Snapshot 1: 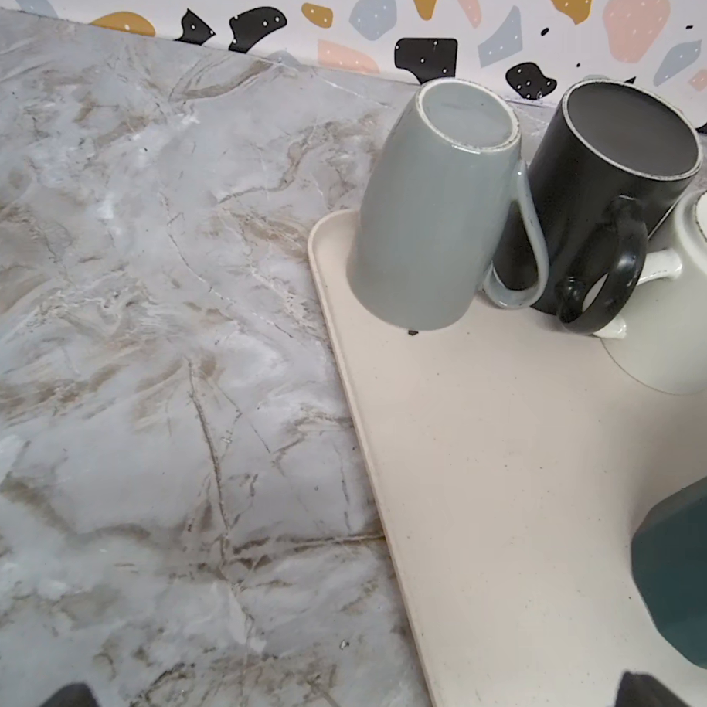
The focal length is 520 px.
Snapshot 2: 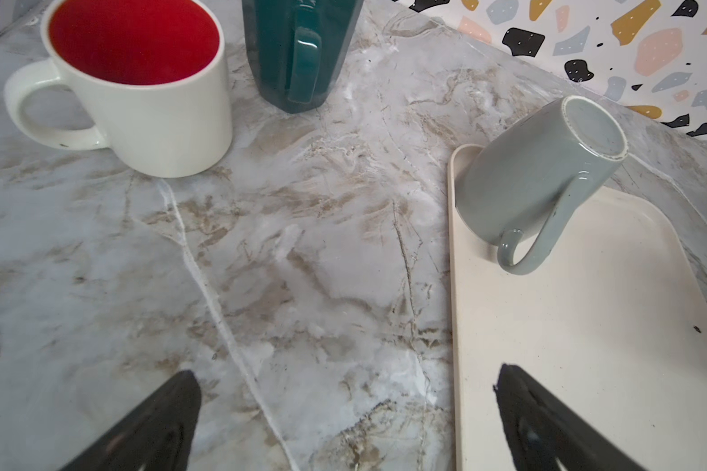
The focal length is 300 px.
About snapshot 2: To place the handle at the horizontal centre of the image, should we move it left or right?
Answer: right
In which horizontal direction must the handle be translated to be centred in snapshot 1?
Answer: left
